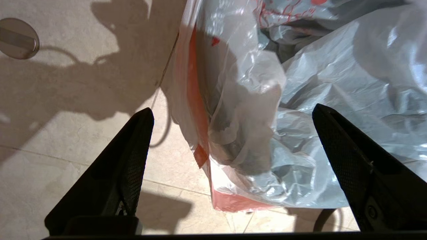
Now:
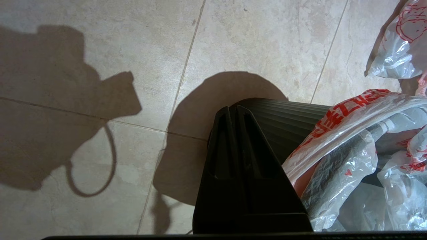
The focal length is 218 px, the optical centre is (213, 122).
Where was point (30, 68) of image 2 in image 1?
[11, 120]
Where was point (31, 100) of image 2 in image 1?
[12, 144]
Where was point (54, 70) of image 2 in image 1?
[31, 122]
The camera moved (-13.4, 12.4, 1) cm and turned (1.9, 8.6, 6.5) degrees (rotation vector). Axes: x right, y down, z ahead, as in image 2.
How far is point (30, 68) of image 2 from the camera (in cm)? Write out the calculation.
Match in image 1: (11, 120)
Lens distortion: small
With the camera's turn undone = (11, 120) rotated by (-1.9, -8.6, -6.5) degrees = (-59, 157)
Parallax in x = -59 - 30 = -89 px
Pixels from centre = -59 - 213 = -272 px
Depth = (focal length × move right - pixels from centre × move ahead) / parallax = (218 × (-13.4) - (-272) × 1) / (-89) = (-2921.2 - (-272)) / (-89) = -2649.2 / (-89) = 29.8 cm
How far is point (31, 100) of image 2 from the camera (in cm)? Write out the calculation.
Match in image 1: (12, 144)
Lens distortion: small
With the camera's turn undone = (12, 144) rotated by (-1.9, -8.6, -6.5) degrees = (-55, 185)
Parallax in x = -55 - 31 = -86 px
Pixels from centre = -55 - 213 = -268 px
Depth = (focal length × move right - pixels from centre × move ahead) / parallax = (218 × (-13.4) - (-268) × 1) / (-86) = (-2921.2 - (-268)) / (-86) = -2653.2 / (-86) = 30.9 cm
